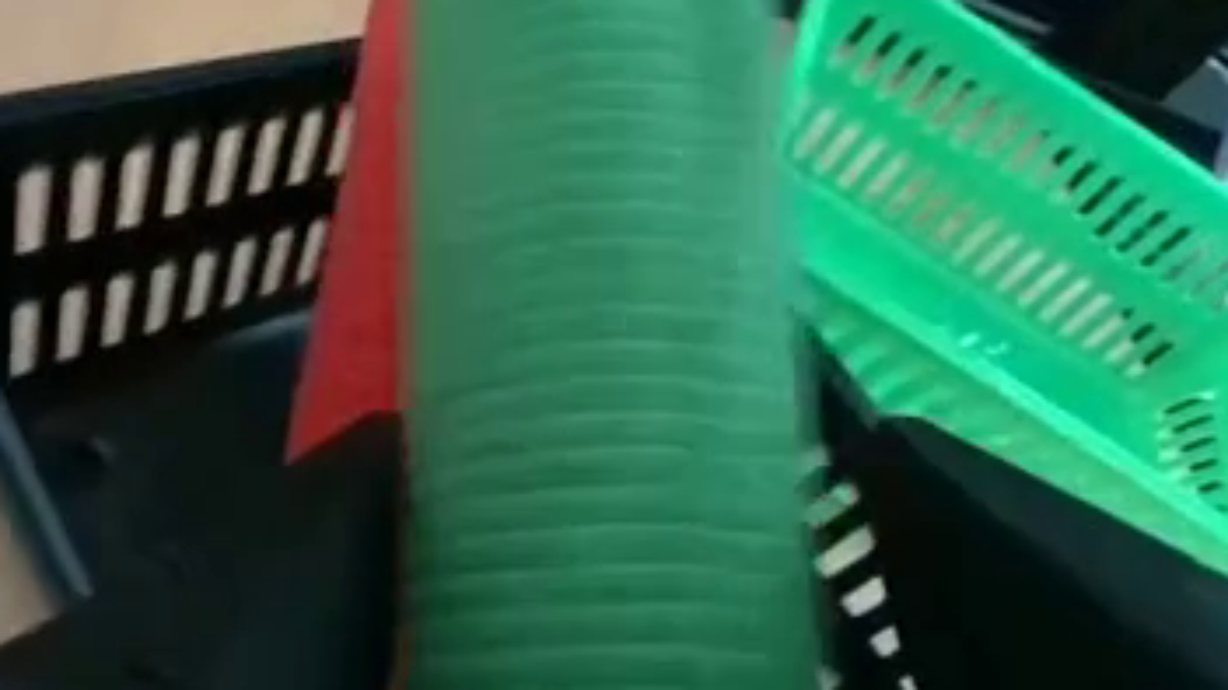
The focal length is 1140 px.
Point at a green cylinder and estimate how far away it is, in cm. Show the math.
Pixel: (600, 327)
Endpoints: (414, 325), (795, 325)
Span in the image = 795 - 414 = 381 px
True span ≈ 3.3 cm
Depth = focal length · true span / span in the image = 1140 · 3.3 / 381 = 9.9 cm
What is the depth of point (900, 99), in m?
0.273
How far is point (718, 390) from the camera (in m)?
0.090
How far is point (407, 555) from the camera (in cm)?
9.5
